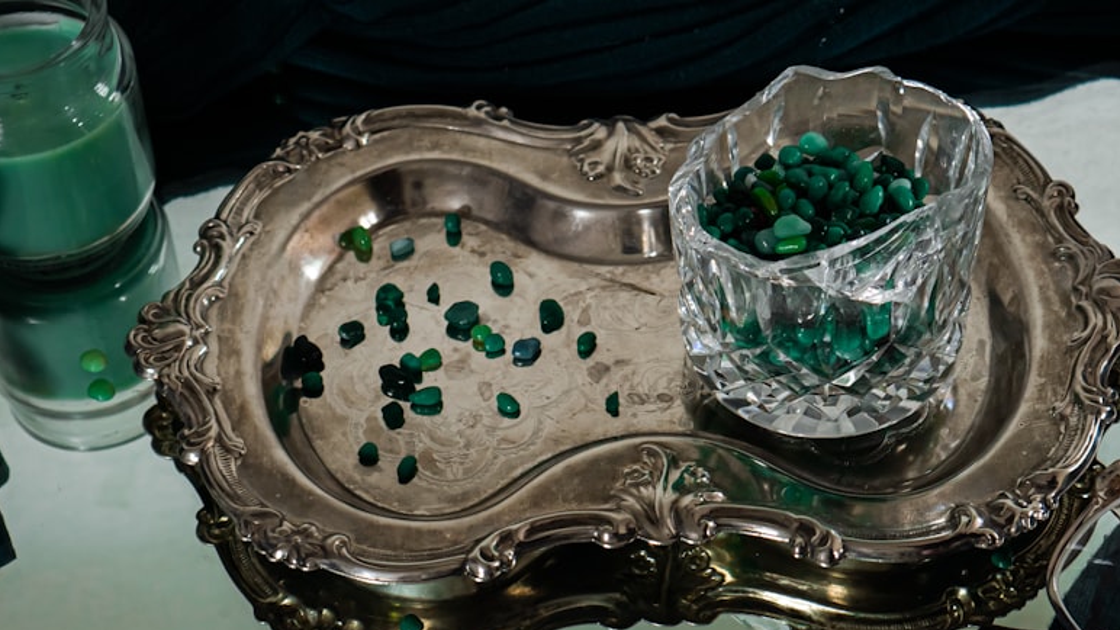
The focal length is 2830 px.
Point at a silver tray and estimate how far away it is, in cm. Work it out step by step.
Location: (565, 446)
Edge pixels: (137, 366), (1094, 446)
Size in pixels = sqrt((1094 - 137)^2 + (446 - 366)^2) = 960 px
Real size ≈ 24.1 cm
Depth = focal length * real size / size in pixels = 2830 * 24.1 / 960 = 71.0 cm
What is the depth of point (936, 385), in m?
0.715
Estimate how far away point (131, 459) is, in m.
0.744
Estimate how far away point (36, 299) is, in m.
0.773
